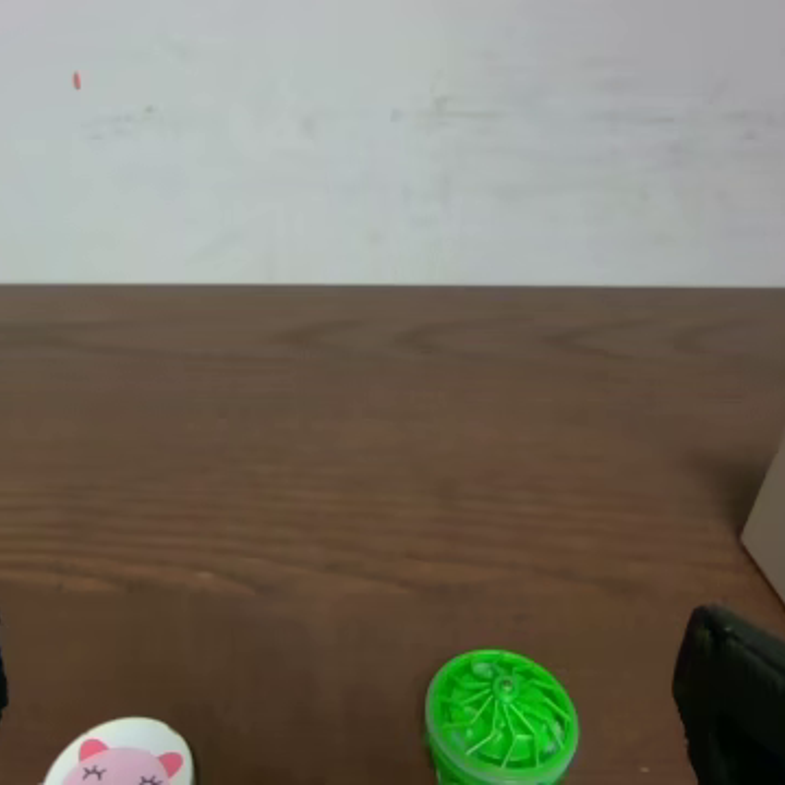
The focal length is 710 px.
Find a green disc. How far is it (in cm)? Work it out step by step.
Location: (502, 716)
Opposite edges: (426, 717), (574, 717)
Span in pixels = 574 - 426 = 148 px
Actual span ≈ 5.0 cm
Depth = focal length × actual span / span in pixels = 710 × 5.0 / 148 = 24.0 cm
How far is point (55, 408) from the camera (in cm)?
44.7
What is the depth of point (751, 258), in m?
0.590
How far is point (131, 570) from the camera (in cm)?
33.1
